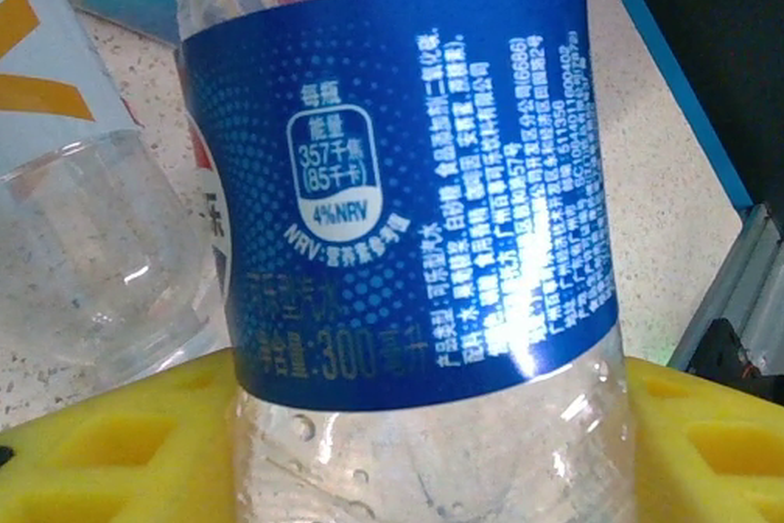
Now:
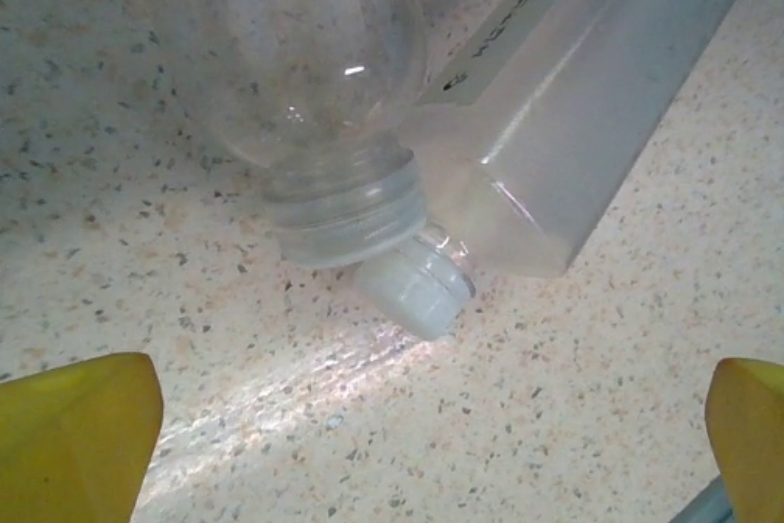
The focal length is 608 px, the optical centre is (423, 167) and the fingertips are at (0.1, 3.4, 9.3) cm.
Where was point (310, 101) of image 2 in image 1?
[113, 304]
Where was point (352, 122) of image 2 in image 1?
[149, 309]
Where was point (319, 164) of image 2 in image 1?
[133, 347]
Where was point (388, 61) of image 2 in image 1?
[165, 258]
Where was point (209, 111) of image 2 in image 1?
[37, 334]
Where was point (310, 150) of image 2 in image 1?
[123, 340]
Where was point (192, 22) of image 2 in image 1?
[8, 267]
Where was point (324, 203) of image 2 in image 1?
[145, 374]
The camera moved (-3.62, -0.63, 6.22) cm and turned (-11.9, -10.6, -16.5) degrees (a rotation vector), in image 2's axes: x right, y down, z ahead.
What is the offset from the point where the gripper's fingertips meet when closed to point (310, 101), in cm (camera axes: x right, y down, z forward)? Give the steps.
Match in image 1: (113, 304)
Lens distortion: small
Without the rotation = (113, 304) rotated by (11.9, 10.6, 16.5) degrees = (239, 102)
Parallax in x = 239 - 310 = -71 px
Pixels from centre = 239 - 423 = -184 px
Depth = (focal length * move right - pixels from centre * move ahead) / parallax = (608 * (-3.62) - (-184) * 6.22) / (-71) = (-2200.96 - (-1144.48)) / (-71) = -1056.48 / (-71) = 14.9 cm
Right of the camera = (x - centre x) * depth / focal length = (310 - 423) * 14.9 / 608 = -2.8 cm
Down from the camera = (y - centre y) * depth / focal length = (101 - 167) * 14.9 / 608 = -1.6 cm
Offset = (right, down, depth) - fingertips = (-2.8, -1.6, 14.9) - (0.1, 3.4, 9.3) = (-2.9, -5.0, 5.6) cm
Between the fingers? no
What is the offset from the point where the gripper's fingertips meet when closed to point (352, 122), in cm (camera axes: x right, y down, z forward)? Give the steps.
Match in image 1: (149, 309)
Lens distortion: small
Without the rotation = (149, 309) rotated by (11.9, 10.6, 16.5) degrees = (268, 115)
Parallax in x = 268 - 352 = -84 px
Pixels from centre = 268 - 423 = -155 px
Depth = (focal length * move right - pixels from centre * move ahead) / parallax = (608 * (-3.62) - (-155) * 6.22) / (-84) = (-2200.96 - (-964.1)) / (-84) = -1236.86 / (-84) = 14.7 cm
Right of the camera = (x - centre x) * depth / focal length = (352 - 423) * 14.7 / 608 = -1.7 cm
Down from the camera = (y - centre y) * depth / focal length = (122 - 167) * 14.7 / 608 = -1.1 cm
Offset = (right, down, depth) - fingertips = (-1.7, -1.1, 14.7) - (0.1, 3.4, 9.3) = (-1.8, -4.5, 5.4) cm
Between the fingers? no
